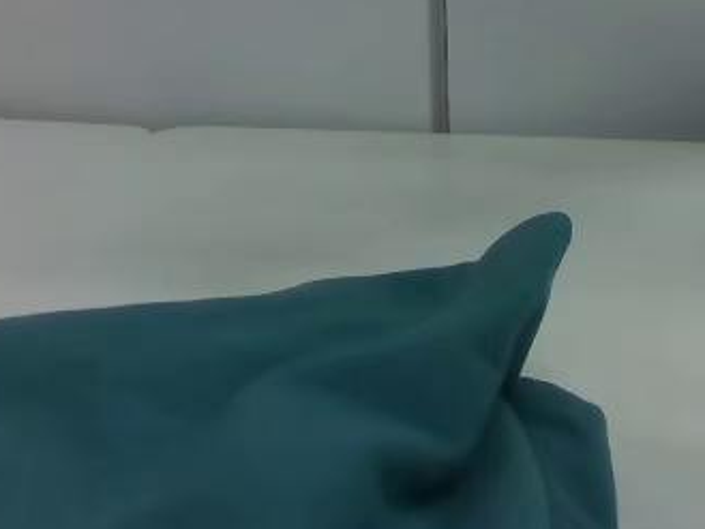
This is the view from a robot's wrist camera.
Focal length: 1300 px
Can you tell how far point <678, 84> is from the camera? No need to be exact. 763 mm or so.
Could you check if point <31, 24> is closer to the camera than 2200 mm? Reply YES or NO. YES
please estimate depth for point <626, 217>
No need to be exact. Somewhere near 619 mm.
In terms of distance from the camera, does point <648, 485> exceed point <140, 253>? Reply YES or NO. NO
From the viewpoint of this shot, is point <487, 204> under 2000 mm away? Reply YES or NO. YES
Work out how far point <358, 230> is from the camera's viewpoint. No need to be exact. Maybe 623 mm.
